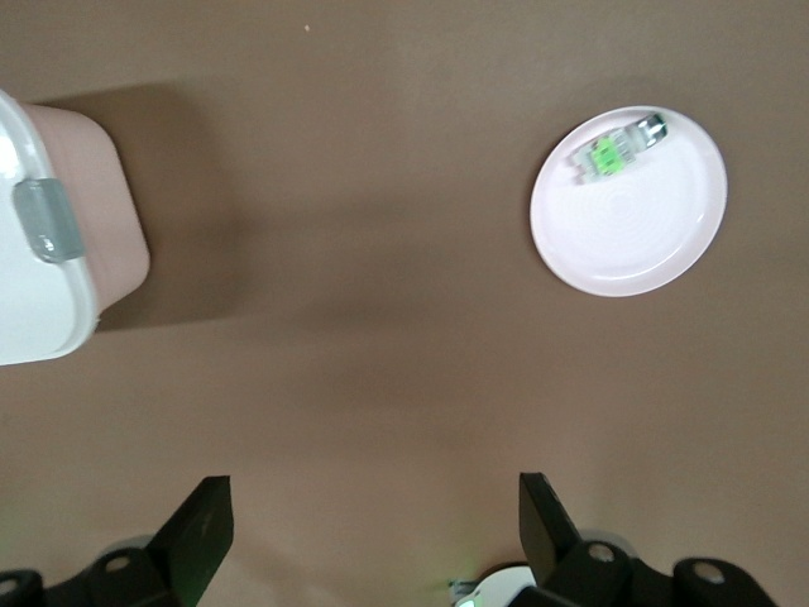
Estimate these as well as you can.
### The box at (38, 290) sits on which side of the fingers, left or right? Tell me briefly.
left

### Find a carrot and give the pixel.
I can't see the carrot here.

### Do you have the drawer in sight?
No.

